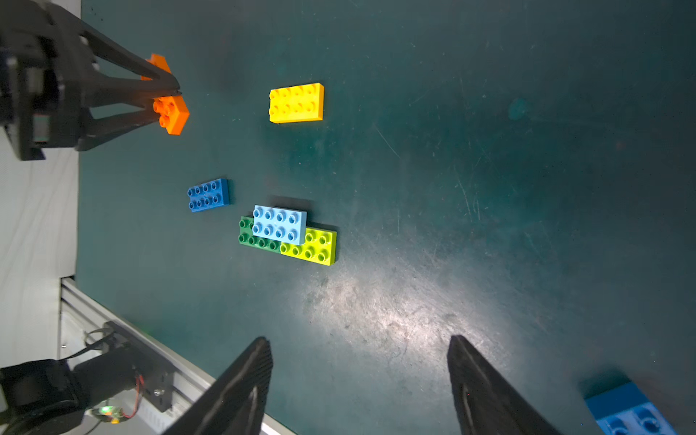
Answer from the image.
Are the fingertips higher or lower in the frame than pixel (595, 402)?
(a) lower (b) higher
b

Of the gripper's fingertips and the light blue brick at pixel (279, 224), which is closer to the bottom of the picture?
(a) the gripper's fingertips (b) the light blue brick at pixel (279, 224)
a

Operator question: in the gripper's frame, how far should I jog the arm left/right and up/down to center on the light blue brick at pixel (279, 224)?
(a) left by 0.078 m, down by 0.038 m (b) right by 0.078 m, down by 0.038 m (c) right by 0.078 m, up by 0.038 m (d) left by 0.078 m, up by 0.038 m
a

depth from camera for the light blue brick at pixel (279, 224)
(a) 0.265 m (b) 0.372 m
a

